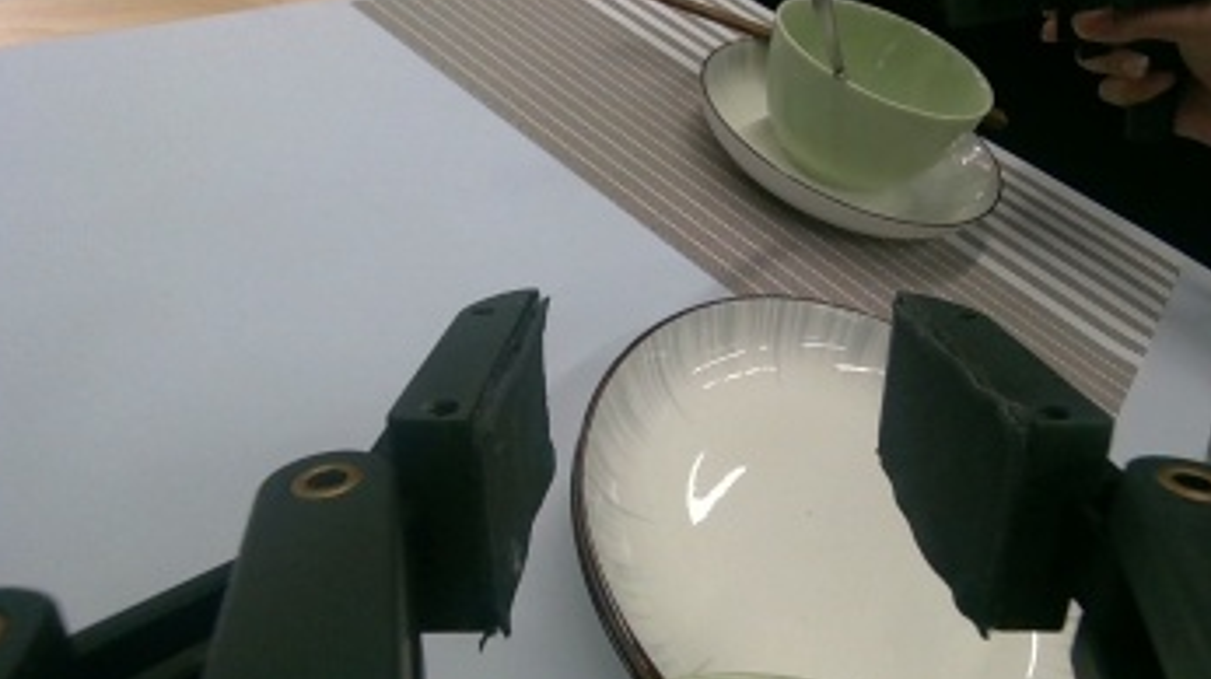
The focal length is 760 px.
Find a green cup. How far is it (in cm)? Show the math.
Pixel: (866, 127)
Edges: (768, 92), (992, 92)
Apparent size = 992 - 768 = 224 px
Actual size ≈ 11.9 cm
Distance from the camera = focal length × actual size / apparent size = 760 × 11.9 / 224 = 40.4 cm
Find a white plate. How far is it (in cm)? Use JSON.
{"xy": [757, 572], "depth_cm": 23.7}
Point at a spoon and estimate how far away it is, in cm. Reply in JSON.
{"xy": [834, 61], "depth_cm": 36.2}
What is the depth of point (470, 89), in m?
0.397
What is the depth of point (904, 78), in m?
0.440
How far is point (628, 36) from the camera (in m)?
0.488
